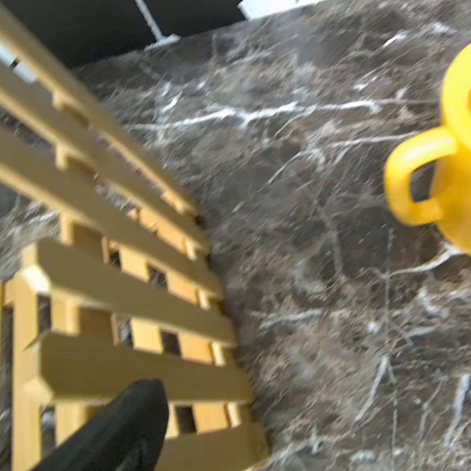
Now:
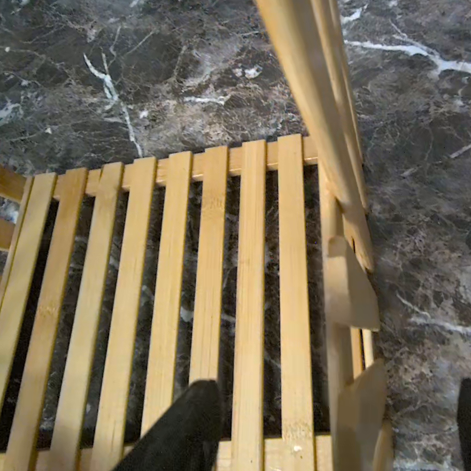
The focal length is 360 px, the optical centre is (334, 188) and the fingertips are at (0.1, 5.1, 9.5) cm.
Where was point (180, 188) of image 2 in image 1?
[29, 302]
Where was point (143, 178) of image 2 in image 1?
out of view
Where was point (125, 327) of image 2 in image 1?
out of view
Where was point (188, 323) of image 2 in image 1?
[51, 427]
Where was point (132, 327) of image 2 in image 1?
out of view
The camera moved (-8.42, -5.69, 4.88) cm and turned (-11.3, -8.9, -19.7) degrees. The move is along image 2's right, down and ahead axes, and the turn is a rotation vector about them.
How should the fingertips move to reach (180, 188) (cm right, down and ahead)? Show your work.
Match in image 1: (29, 302)
Lens distortion: small
With the camera's turn undone = (29, 302) rotated by (11.3, 8.9, 19.7) degrees = (111, 135)
Shift in x = 111 - 180 = -69 px
Pixels from centre = 111 - 334 = -223 px
Depth = (focal length * move right - pixels from centre * move ahead) / shift = (360 * (-8.42) - (-223) * 4.88) / (-69) = (-3031.2 - (-1088.24)) / (-69) = -1942.96 / (-69) = 28.2 cm
Right of the camera = (x - centre x) * depth / focal length = (180 - 334) * 28.2 / 360 = -12.1 cm
Down from the camera = (y - centre y) * depth / focal length = (188 - 188) * 28.2 / 360 = 0.0 cm
From the fingertips = (right, down, depth) - fingertips = (-12.1, 0.0, 28.2) - (0.1, 5.1, 9.5) = (-12.2, -5.1, 18.7) cm
If I closed now, would that point be between the fingertips? no
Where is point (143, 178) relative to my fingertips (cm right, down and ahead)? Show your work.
Match in image 1: out of view, so can't triangulate
Estimated depth ~ 29.3 cm
Right of the camera = (x - centre x) * depth / focal length = (143 - 334) * 29.3 / 360 = -15.5 cm
Down from the camera = (y - centre y) * depth / focal length = (178 - 188) * 29.3 / 360 = -0.8 cm
From the fingertips = (right, down, depth) - fingertips = (-15.5, -0.8, 29.3) - (0.1, 5.1, 9.5) = (-15.6, -5.9, 19.8) cm
If I closed now, would that point be between the fingertips? no
